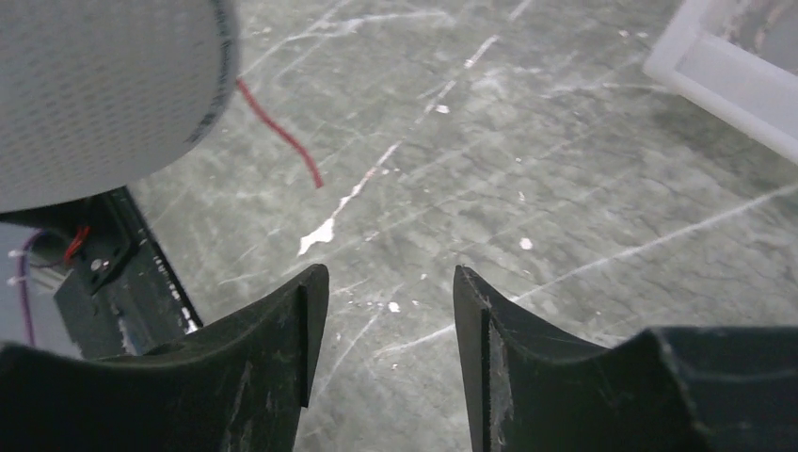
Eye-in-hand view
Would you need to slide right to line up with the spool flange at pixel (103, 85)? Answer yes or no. No.
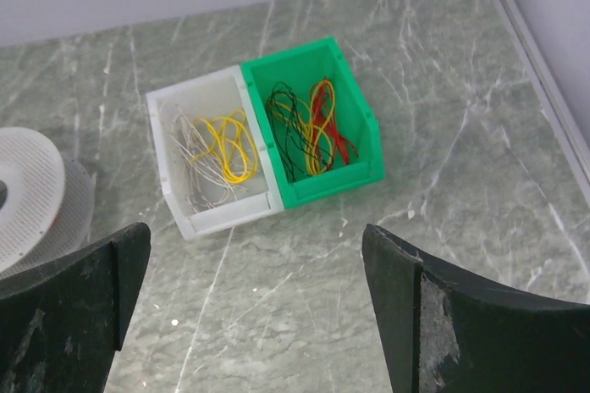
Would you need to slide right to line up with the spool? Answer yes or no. No.
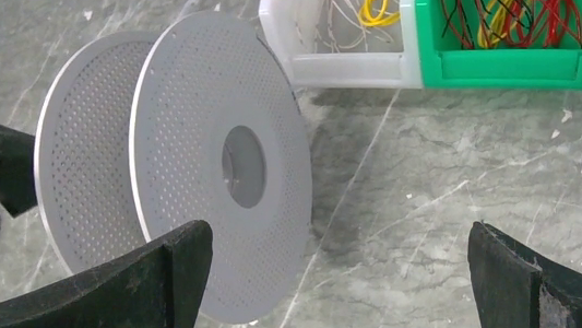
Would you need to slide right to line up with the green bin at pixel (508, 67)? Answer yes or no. Yes.
